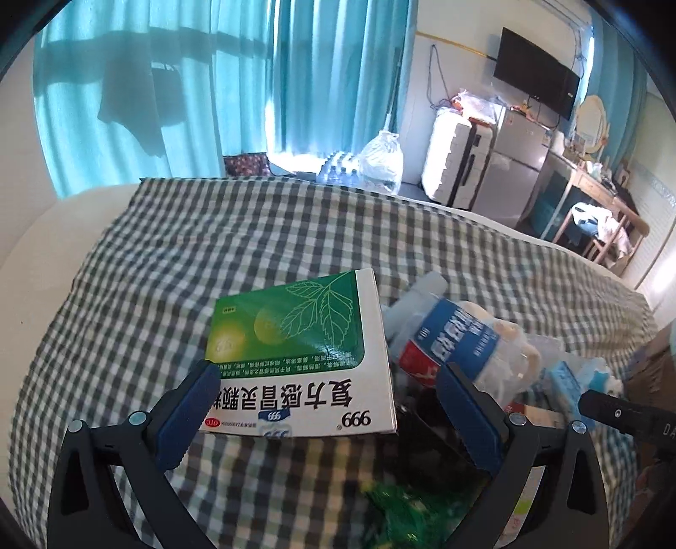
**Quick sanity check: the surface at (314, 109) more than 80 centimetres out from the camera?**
Yes.

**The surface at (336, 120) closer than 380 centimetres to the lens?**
Yes.

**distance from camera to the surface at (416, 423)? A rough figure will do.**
The camera is 13 centimetres from the surface at (416, 423).

